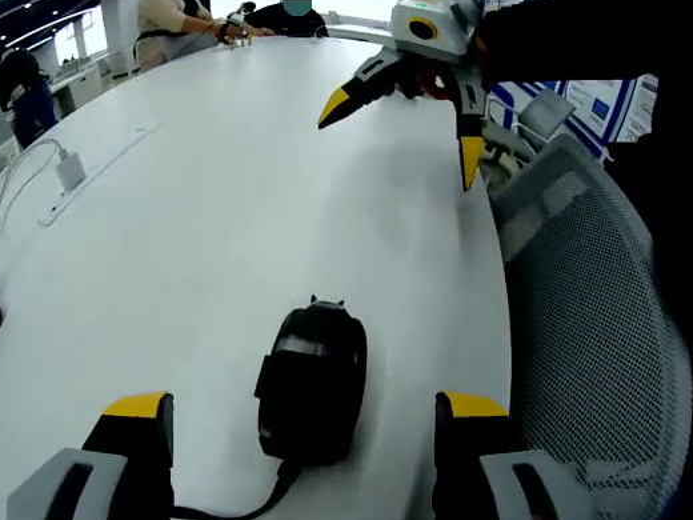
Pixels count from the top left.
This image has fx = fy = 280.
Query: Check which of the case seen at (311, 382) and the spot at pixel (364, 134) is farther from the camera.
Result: The spot at pixel (364, 134), I'd say.
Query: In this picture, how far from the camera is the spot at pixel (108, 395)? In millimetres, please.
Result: About 141 mm from the camera.
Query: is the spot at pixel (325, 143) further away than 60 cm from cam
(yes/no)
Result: No.
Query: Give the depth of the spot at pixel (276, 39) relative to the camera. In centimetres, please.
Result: Close to 124.9 cm.
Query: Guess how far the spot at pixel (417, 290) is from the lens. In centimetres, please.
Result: About 25.2 cm from the camera.
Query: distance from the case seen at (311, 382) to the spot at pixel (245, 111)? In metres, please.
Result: Estimated: 0.513 m.
